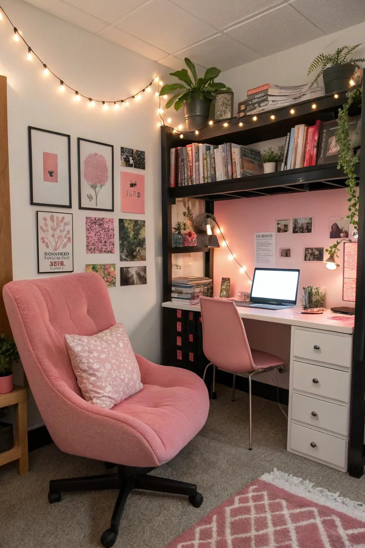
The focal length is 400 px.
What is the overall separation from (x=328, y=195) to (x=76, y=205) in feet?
5.51

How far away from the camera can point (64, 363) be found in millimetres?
1964

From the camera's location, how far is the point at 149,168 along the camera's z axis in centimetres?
303

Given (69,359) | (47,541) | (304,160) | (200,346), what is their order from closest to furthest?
1. (47,541)
2. (69,359)
3. (304,160)
4. (200,346)

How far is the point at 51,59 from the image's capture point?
7.87 feet

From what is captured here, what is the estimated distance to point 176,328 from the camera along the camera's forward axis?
306cm

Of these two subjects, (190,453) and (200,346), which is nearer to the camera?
(190,453)

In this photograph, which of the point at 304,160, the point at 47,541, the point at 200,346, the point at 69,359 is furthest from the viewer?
the point at 200,346

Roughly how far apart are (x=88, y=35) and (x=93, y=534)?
2796mm

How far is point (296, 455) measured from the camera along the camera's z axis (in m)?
2.27

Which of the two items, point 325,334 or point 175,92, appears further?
point 175,92

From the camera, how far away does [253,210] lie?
3.14 m

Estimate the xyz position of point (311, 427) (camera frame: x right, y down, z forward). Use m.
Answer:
(0.71, 0.85, 2.21)

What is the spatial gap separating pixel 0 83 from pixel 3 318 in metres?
1.27

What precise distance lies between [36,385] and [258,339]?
72.0 inches

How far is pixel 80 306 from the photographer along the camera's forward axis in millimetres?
2248

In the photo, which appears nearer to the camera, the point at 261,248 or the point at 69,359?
the point at 69,359

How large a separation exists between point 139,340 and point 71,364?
105 centimetres

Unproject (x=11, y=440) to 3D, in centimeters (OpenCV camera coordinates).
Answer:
(-89, 86, 207)

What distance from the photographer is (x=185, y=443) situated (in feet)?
5.80

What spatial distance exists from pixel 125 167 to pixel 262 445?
2.04 metres

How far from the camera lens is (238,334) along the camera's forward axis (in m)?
2.34

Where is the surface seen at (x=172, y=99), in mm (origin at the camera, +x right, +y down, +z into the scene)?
(-74, -1297, 2972)
